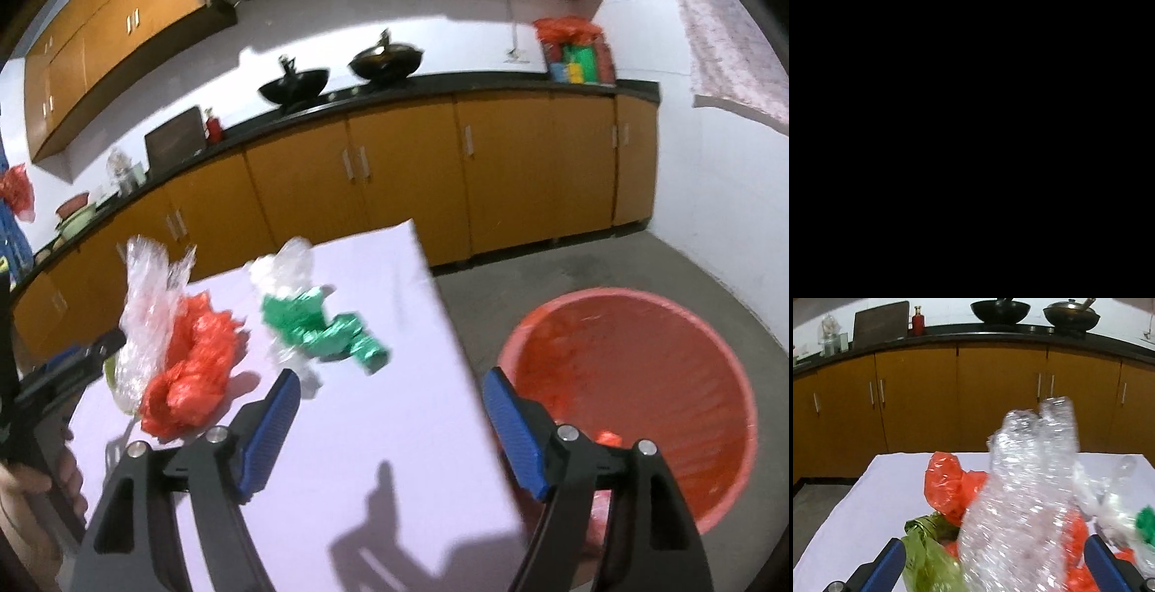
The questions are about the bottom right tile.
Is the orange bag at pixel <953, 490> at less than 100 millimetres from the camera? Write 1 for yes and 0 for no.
0

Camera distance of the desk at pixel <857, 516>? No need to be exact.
287 millimetres

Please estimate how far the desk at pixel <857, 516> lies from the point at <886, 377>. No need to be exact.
832 millimetres

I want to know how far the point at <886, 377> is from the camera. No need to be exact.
968 millimetres

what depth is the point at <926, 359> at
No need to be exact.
933 millimetres

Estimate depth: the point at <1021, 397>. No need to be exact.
984 millimetres

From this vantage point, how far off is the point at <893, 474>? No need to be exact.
393 millimetres

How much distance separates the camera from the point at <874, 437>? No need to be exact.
1095 millimetres

